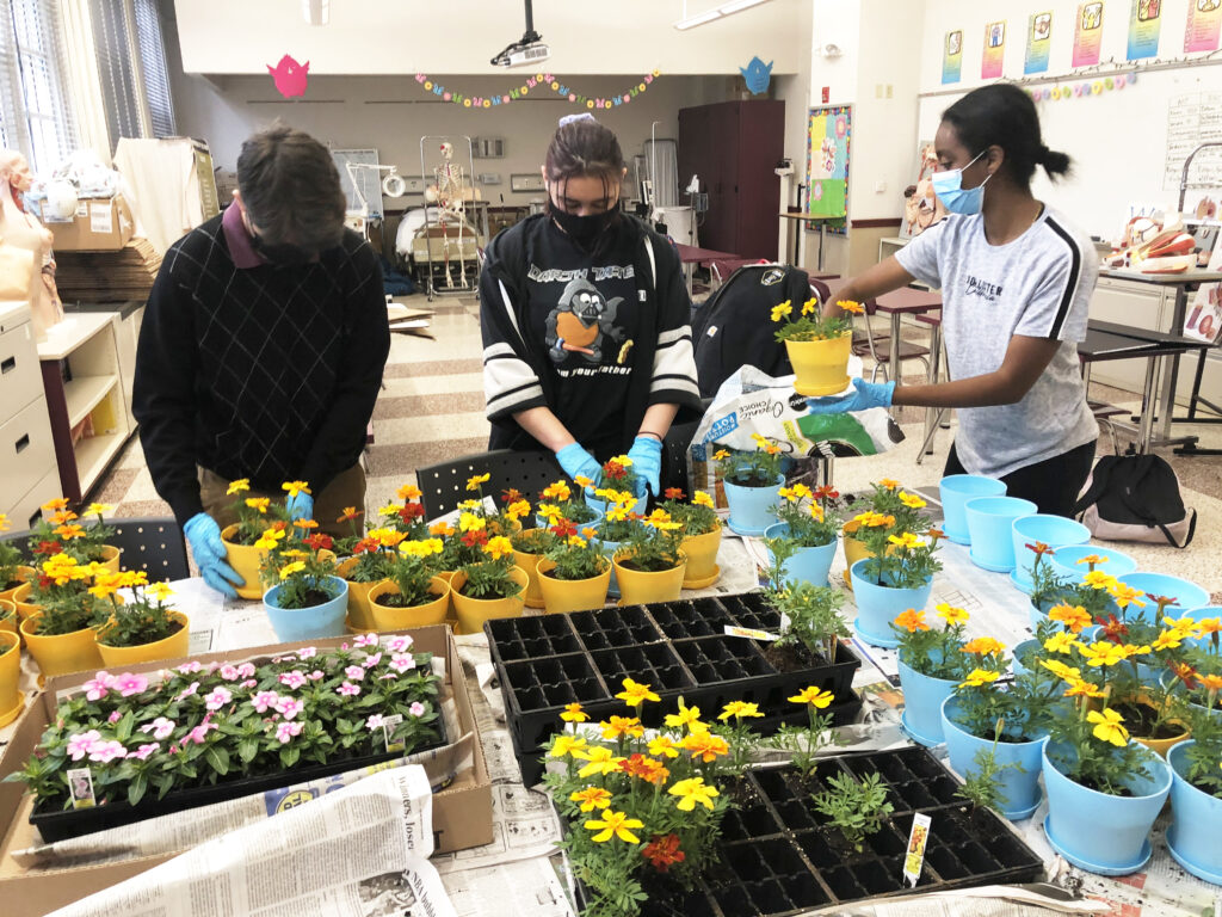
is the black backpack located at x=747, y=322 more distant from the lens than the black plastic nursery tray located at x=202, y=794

Yes.

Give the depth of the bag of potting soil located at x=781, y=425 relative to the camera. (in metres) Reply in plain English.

Seen from the camera, the bag of potting soil located at x=781, y=425 lies at a depth of 2.370 metres.

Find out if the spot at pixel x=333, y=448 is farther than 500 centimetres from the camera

No.

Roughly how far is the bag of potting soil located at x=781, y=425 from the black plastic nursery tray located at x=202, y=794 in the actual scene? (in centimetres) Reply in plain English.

The straight-line distance between the bag of potting soil located at x=781, y=425 and the black plastic nursery tray located at x=202, y=794 is 126.3 centimetres.

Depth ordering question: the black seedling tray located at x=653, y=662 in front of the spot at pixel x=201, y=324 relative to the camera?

Yes.

